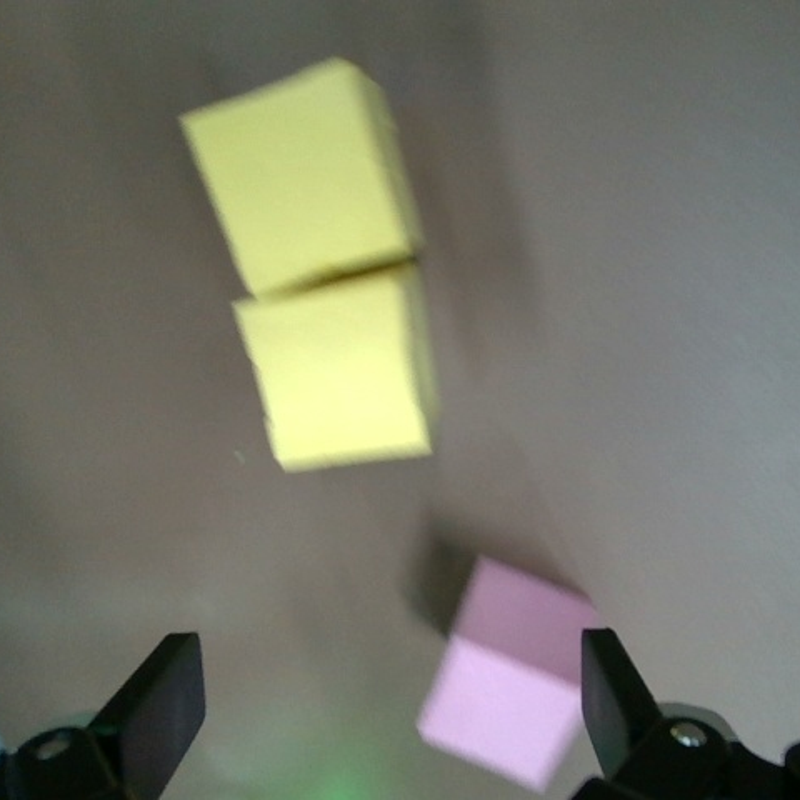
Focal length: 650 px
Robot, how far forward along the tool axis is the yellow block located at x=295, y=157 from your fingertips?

The yellow block located at x=295, y=157 is 6.5 cm ahead.

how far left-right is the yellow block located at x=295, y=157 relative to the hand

3.5 cm to the left.

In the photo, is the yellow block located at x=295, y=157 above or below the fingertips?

The yellow block located at x=295, y=157 appears above the fingertips in the photo.

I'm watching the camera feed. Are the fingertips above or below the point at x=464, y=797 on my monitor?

The fingertips appear above the point at x=464, y=797 in the image.

